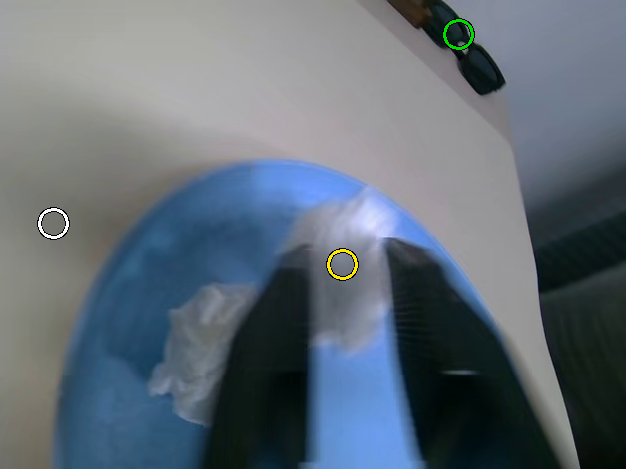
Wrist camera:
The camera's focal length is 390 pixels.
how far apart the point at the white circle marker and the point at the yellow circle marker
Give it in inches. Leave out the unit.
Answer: 4.1
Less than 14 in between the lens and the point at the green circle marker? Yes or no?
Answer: No.
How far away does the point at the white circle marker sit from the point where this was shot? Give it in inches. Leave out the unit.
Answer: 5.3
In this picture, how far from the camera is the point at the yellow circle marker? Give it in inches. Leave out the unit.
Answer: 4.0
